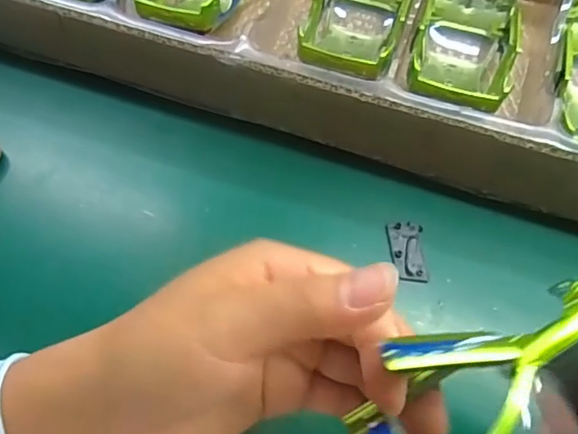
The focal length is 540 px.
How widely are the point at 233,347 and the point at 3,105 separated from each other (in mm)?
274

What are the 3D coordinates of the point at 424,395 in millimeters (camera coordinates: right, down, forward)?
(41, 55, 171)

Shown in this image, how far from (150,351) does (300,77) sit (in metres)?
0.178

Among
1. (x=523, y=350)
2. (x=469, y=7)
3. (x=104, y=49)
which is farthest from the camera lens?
(x=469, y=7)

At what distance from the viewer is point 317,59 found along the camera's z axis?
11.56 inches

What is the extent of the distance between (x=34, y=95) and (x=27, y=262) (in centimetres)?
11.7

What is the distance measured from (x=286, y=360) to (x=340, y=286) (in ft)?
0.202

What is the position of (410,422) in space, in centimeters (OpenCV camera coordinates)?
(3.6, 6.3, 17.0)

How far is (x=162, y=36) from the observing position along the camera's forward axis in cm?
29.4

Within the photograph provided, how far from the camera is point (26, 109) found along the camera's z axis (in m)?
0.331

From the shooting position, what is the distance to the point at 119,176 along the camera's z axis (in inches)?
12.18

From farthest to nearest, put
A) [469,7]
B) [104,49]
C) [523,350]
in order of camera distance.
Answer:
[469,7] → [104,49] → [523,350]

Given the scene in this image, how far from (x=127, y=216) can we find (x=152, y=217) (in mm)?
14

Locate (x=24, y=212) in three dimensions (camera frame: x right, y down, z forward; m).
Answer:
(-0.155, -0.002, 0.299)

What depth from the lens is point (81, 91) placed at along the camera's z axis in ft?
1.121

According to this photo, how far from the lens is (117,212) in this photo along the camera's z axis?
30.4 centimetres

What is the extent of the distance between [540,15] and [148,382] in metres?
0.341

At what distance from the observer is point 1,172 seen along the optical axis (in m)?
0.305

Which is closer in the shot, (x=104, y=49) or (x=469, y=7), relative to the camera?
(x=104, y=49)

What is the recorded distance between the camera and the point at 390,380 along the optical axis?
0.527 feet

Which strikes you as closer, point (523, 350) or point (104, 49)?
point (523, 350)

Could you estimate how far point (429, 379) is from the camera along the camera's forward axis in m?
0.172

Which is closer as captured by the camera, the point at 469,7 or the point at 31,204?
the point at 31,204
